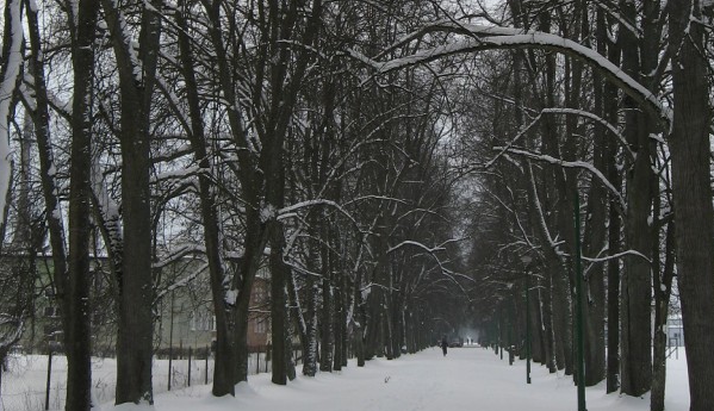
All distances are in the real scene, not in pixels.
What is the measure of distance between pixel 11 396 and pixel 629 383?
553 inches

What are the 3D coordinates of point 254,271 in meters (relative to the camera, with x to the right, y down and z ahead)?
(-2.07, 1.33, 17.17)

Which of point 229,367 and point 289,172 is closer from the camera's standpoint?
point 229,367

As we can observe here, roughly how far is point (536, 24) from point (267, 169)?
21.0ft

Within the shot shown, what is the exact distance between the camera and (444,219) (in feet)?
142

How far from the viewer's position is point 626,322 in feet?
57.6

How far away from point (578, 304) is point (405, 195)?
26.9m

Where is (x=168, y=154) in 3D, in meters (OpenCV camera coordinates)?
(-4.37, -1.19, 19.73)

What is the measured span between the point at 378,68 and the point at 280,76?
6648 millimetres

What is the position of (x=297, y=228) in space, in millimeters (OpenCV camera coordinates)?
(-1791, 681, 25453)

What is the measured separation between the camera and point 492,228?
41586 millimetres

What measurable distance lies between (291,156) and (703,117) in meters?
13.4

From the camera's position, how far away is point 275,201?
19.0 meters

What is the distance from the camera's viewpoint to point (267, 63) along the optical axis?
21189mm

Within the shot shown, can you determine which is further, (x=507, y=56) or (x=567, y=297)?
(x=567, y=297)

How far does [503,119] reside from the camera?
2707cm

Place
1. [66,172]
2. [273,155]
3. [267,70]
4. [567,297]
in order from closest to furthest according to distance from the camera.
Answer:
[66,172] → [273,155] → [267,70] → [567,297]

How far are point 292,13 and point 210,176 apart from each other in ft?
11.9

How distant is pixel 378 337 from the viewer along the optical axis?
52.0 metres

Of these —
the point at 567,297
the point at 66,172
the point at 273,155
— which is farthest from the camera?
the point at 567,297

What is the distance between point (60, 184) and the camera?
14.9 meters

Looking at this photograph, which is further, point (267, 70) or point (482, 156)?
point (482, 156)

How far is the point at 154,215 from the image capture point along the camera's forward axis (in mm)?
16369
